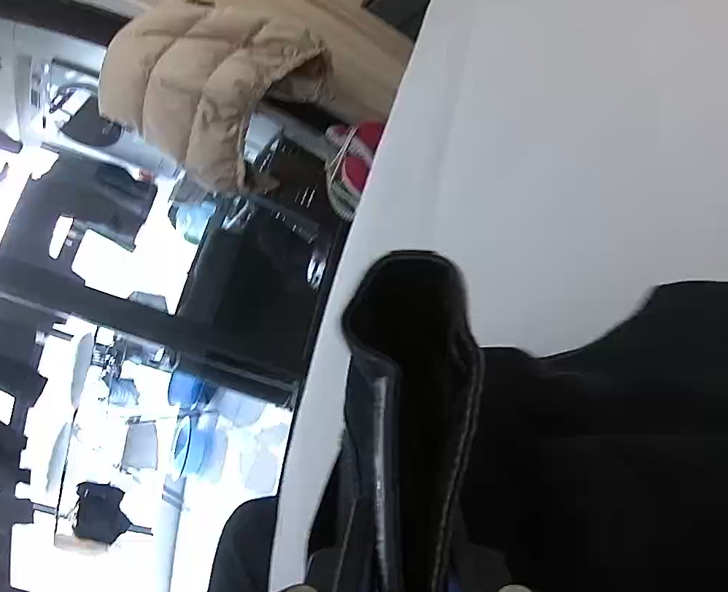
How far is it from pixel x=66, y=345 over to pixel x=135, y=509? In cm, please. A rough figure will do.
about 103 centimeters
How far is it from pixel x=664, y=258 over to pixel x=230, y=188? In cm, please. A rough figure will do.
about 123 centimeters
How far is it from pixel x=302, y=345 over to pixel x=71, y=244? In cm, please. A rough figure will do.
about 194 centimeters
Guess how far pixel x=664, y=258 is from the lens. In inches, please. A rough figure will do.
about 7 inches
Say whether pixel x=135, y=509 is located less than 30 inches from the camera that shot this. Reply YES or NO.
NO
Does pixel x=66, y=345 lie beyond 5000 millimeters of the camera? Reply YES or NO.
NO
